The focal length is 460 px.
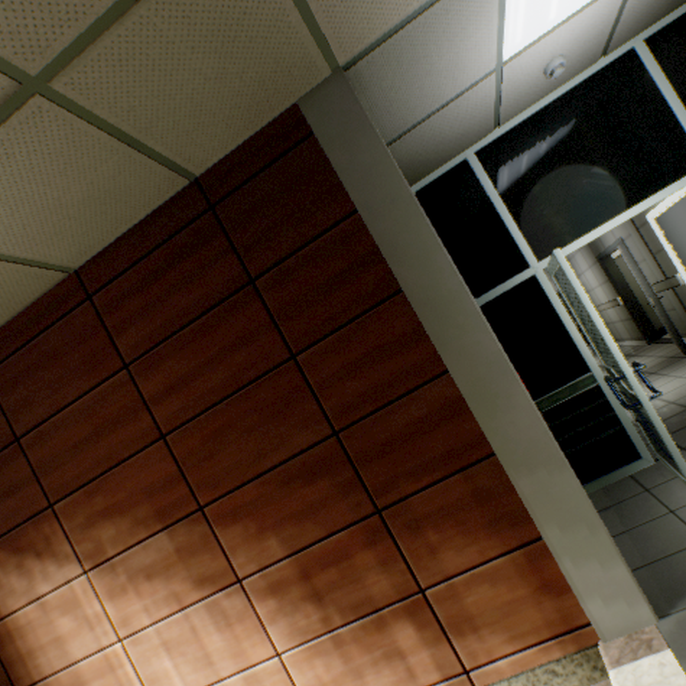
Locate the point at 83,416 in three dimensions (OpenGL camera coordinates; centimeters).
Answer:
(-166, -50, -313)

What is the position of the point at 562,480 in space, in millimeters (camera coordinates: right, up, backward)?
(1123, -703, -2207)

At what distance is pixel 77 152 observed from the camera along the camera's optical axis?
2304mm

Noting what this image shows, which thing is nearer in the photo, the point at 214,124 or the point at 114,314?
the point at 214,124

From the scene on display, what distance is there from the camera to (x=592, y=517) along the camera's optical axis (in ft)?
7.08

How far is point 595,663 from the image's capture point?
7.00ft

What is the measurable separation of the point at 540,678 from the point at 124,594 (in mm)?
2582

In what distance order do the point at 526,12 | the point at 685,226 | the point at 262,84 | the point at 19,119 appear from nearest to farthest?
the point at 19,119
the point at 262,84
the point at 526,12
the point at 685,226

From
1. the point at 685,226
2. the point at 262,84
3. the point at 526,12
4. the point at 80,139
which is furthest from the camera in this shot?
the point at 685,226

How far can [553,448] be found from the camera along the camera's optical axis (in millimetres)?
2225

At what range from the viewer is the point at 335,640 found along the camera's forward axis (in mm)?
2586

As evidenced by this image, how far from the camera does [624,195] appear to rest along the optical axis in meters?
3.93

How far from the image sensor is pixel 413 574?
96.7 inches

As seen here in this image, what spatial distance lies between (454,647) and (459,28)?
11.5 feet

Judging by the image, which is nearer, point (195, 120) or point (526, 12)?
point (195, 120)

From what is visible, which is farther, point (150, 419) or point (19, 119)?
point (150, 419)

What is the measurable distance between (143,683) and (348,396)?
2.38 meters

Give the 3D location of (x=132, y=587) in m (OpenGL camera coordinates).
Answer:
(-1.35, -1.59, -3.01)

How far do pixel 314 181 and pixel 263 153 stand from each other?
13.7 inches

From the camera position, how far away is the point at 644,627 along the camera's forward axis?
2.07 metres

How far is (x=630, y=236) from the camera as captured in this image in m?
7.65

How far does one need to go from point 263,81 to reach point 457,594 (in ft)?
9.33

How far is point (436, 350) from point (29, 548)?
3.07 meters
